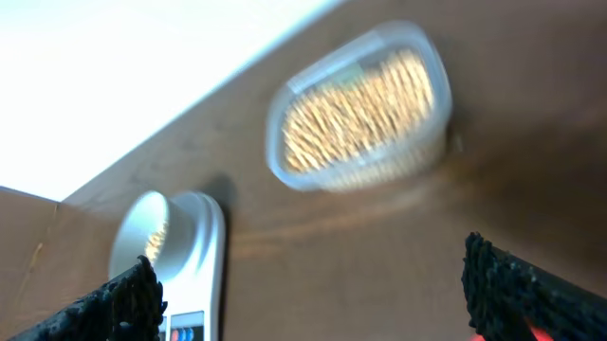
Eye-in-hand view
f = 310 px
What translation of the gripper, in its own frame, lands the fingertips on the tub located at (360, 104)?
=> Move 0.055 meters to the right, 0.007 meters up and 0.215 meters forward.
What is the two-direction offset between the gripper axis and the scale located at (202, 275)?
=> To line the gripper up with the scale located at (202, 275) in its own frame, it should move 0.117 meters to the left and 0.192 meters down.
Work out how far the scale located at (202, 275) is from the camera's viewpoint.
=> 0.360 meters, roughly.
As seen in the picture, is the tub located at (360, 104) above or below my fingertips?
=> The tub located at (360, 104) appears above the fingertips in the picture.
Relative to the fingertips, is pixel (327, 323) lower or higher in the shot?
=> Pixel (327, 323) is lower in the shot.
